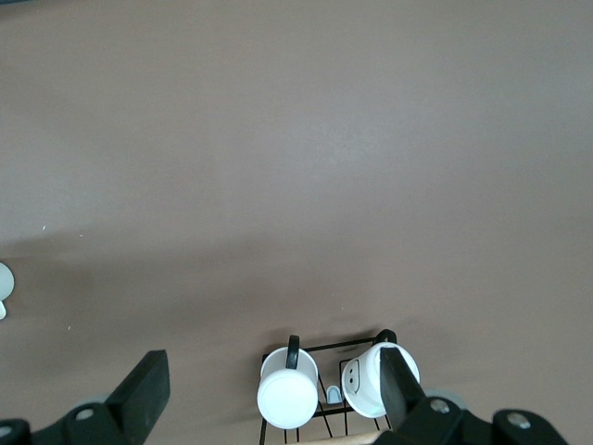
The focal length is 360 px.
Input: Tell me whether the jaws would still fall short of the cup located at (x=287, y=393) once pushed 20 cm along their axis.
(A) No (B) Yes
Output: B
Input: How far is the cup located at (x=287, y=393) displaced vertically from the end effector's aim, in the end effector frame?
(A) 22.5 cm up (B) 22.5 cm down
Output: B
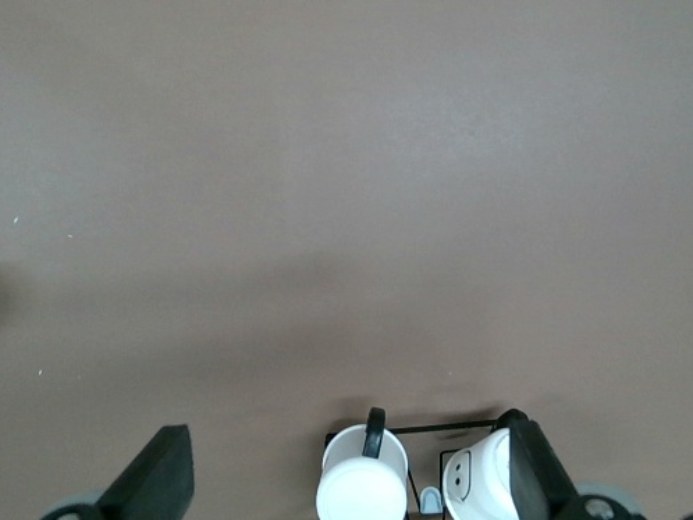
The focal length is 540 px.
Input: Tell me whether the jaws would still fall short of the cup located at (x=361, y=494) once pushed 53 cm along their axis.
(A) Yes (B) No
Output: B
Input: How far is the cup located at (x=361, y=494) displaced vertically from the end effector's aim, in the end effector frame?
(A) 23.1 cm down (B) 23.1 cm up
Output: A
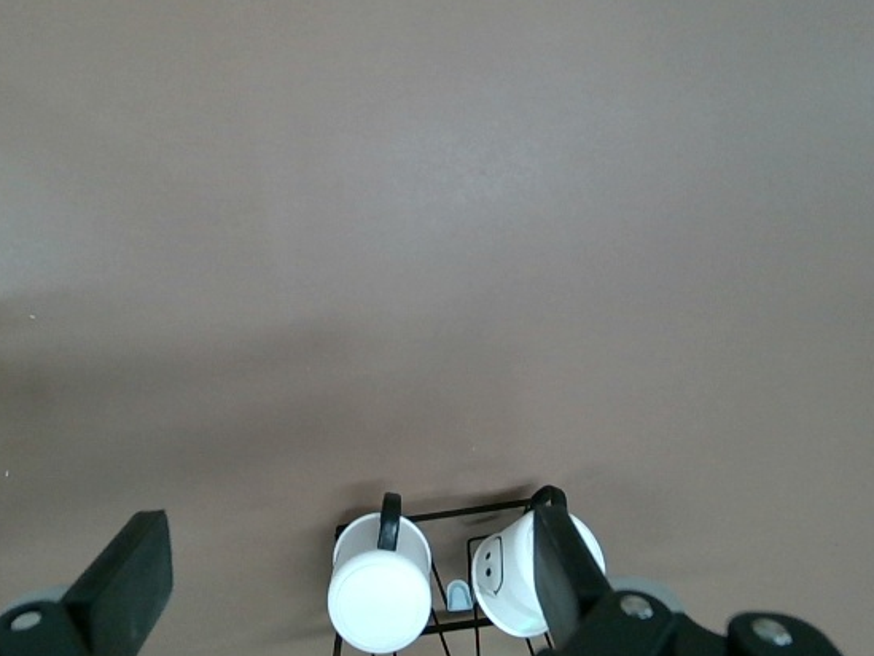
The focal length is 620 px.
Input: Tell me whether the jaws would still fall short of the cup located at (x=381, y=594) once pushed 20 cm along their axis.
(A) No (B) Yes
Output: B
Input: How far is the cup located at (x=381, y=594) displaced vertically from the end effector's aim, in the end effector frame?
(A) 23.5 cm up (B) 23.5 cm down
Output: B
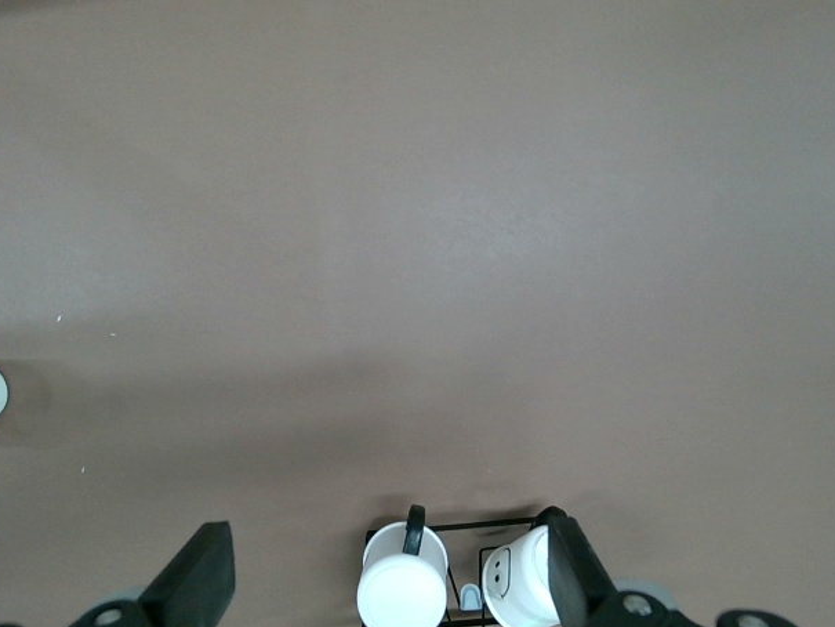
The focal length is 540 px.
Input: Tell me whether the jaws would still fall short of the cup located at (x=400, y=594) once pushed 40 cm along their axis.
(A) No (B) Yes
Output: A
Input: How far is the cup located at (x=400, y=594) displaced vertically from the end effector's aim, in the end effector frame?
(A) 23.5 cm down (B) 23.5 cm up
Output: A
